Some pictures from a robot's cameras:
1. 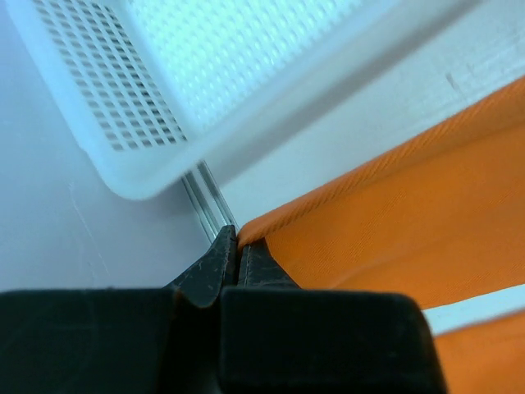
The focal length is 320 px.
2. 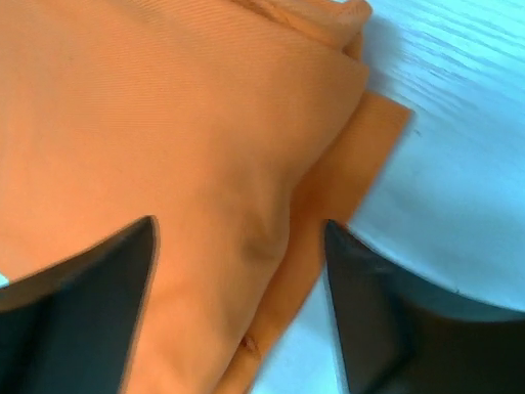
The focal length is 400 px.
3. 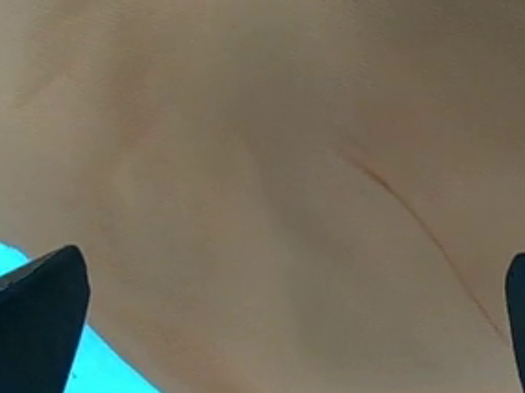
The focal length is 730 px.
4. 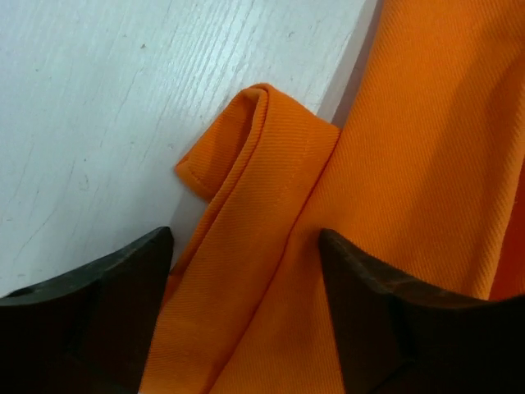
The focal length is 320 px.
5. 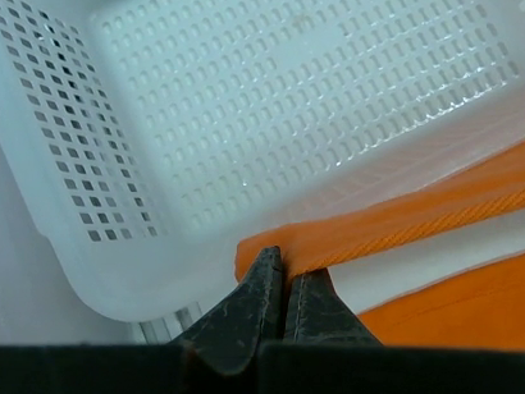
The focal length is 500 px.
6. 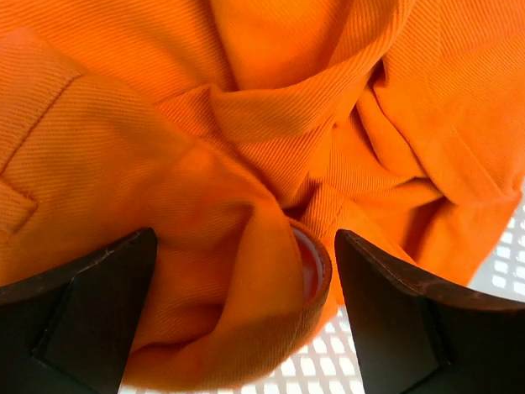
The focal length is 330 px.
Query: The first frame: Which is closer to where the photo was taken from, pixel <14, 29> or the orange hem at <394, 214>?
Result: orange hem at <394, 214>
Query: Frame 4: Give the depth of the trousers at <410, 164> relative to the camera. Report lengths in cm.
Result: 14.5
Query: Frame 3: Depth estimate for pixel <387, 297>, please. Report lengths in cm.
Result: 22.6
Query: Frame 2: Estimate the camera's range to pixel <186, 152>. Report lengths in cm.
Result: 18.2
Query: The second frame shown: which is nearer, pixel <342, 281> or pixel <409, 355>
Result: pixel <409, 355>
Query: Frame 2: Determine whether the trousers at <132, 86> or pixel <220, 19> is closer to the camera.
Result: pixel <220, 19>
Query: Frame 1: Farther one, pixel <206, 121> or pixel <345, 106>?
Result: pixel <206, 121>
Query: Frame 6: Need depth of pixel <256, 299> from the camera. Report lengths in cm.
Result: 12.1
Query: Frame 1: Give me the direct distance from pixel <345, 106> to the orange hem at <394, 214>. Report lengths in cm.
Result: 13.4
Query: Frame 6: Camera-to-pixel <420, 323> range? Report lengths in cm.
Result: 7.2
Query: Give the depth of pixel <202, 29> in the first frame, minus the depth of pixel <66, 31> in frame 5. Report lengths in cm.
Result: -5.0
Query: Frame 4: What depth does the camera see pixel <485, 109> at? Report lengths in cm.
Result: 13.9
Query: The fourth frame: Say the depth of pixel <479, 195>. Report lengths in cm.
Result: 13.6
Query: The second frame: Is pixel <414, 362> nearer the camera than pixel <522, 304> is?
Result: yep
